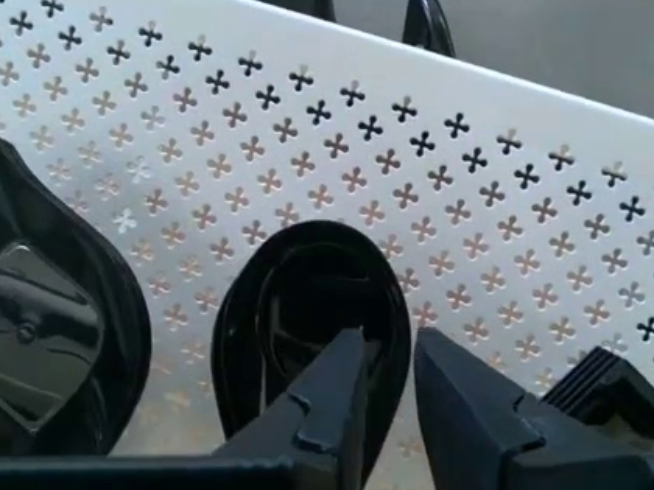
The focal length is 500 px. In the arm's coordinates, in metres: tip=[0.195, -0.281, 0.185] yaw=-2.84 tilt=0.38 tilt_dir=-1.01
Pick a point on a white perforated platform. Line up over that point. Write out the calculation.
White perforated platform: at (586, 215)
Spot straight below the gripper: (395, 329)
Error right in the picture ≈ 0.055 m
Error up in the picture ≈ 0.033 m
Picture right, in the arm's axes = (cos(yaw), sin(yaw)) = (cos(-2.84), sin(-2.84)) = (-0.955, -0.297)
Picture up, in the arm's axes = (-sin(yaw), cos(yaw)) = (0.297, -0.955)
Move = error right · picture right + error up · picture up = 0.055 · (-0.955, -0.297) + 0.033 · (0.297, -0.955) = (-0.043, -0.048) m
New position = tip + move = (0.195, -0.281) + (-0.043, -0.048) = (0.152, -0.329) m
Distance to move = √((-0.043)² + (-0.048)²) = 0.064 m
Lined up already (within 0.02 m)? 0.064 ≥ 0.02, so no
